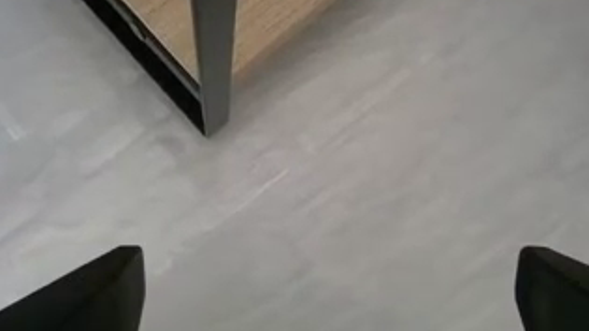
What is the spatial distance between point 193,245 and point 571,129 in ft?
0.537

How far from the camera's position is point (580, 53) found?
0.867ft

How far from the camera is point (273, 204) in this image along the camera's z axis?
0.770ft

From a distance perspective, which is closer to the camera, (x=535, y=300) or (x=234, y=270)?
(x=535, y=300)

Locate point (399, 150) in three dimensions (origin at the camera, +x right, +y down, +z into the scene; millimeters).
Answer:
(42, -6, 245)

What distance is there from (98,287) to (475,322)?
18.8 cm

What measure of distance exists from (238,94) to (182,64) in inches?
1.94

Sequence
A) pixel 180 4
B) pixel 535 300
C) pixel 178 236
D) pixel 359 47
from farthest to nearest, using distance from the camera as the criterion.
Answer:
pixel 359 47, pixel 178 236, pixel 180 4, pixel 535 300

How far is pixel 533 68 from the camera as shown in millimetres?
260

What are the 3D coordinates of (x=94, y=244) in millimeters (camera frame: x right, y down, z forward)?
(-75, 29, 223)

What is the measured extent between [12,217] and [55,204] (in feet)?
0.053

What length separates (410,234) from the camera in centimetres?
24.1

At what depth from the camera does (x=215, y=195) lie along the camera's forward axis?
0.232 metres

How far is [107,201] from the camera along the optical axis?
226 mm

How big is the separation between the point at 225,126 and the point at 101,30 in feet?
0.202

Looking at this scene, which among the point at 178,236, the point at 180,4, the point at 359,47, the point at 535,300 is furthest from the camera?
the point at 359,47

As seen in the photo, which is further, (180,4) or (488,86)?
(488,86)

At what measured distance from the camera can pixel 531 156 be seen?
9.99 inches

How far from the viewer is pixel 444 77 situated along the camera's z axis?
25.3 centimetres

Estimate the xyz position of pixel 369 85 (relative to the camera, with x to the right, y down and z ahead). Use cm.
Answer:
(3.0, -3.3, 24.8)

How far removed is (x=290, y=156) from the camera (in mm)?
239

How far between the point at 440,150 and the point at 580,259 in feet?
0.238

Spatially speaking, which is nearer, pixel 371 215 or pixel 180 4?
pixel 180 4
